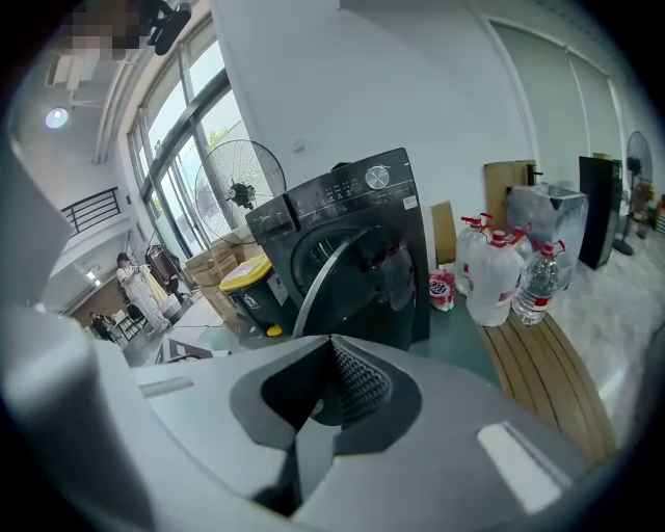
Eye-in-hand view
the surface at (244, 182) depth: 1.136 m.
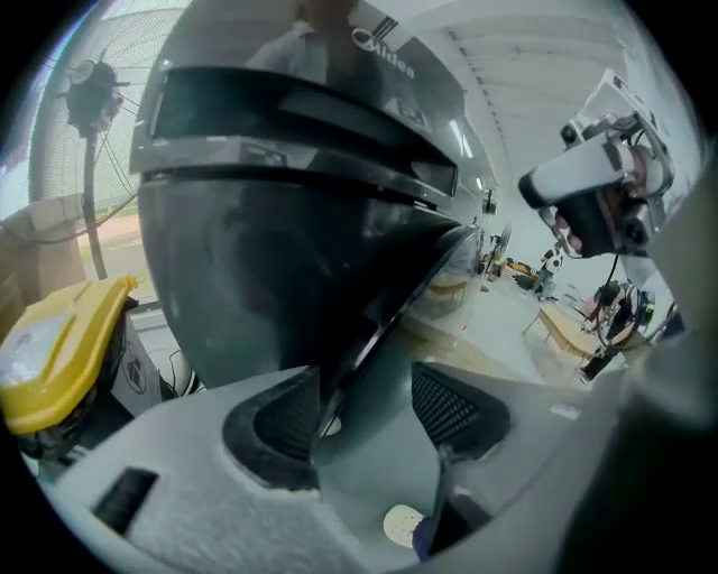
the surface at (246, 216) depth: 0.062 m.
